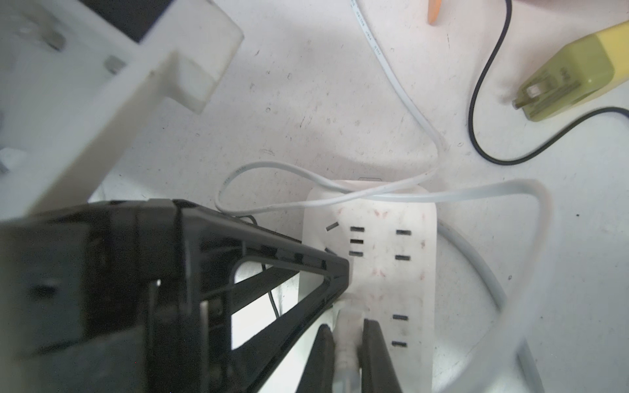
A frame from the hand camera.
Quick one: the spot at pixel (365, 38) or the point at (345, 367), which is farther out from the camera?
The spot at pixel (365, 38).
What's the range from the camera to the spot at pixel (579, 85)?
Around 0.117 meters.
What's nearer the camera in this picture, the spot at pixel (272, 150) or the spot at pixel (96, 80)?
The spot at pixel (96, 80).
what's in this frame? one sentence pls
A black gripper reaches over a white power strip on a pale, speckled surface, with white, grey and black cables around it and a yellow-green object at the upper right.
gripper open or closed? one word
Closed
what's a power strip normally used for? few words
Powering several devices from one outlet
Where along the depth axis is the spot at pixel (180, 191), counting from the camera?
Around 0.165 meters.
